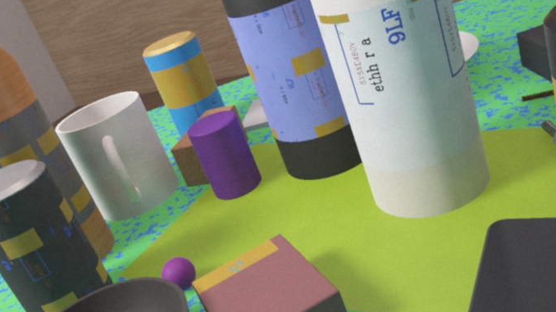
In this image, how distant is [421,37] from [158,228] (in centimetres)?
30.4

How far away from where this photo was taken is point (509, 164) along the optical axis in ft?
1.454

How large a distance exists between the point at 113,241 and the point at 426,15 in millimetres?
351

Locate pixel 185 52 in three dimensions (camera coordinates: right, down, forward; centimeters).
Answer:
(-10.4, -11.6, 66.4)

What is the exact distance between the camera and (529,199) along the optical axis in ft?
1.305

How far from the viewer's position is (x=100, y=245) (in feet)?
1.737

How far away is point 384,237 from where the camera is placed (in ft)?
1.364

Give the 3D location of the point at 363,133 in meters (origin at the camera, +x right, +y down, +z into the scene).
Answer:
(0.060, -0.015, 0.412)

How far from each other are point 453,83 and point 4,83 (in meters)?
0.338

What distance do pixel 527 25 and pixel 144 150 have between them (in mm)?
454

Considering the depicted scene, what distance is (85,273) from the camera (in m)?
0.441

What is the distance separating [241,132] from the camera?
1.767 feet

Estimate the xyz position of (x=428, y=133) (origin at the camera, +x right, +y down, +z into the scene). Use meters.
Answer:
(0.099, -0.015, 0.390)

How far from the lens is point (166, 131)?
795 millimetres

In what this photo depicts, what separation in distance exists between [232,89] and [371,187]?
1.488 feet

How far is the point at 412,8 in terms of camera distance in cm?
35.7

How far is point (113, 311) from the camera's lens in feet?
1.311
